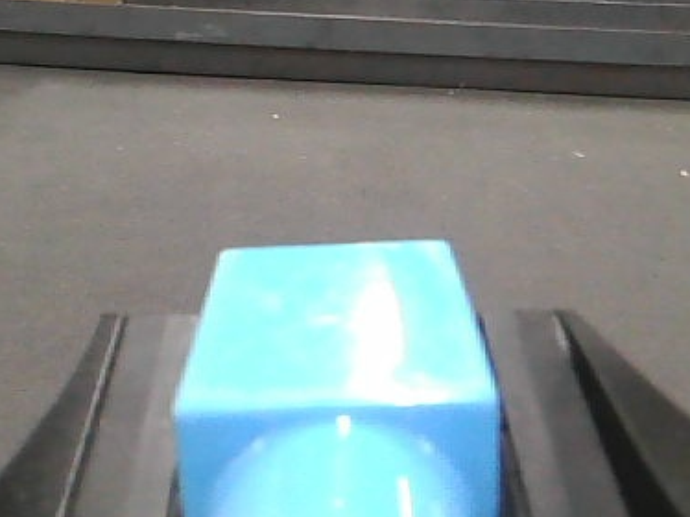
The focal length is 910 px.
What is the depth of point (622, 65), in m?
1.051
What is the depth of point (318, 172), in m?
0.824
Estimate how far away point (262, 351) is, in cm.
9.0
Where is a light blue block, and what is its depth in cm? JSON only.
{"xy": [338, 401], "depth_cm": 8.3}
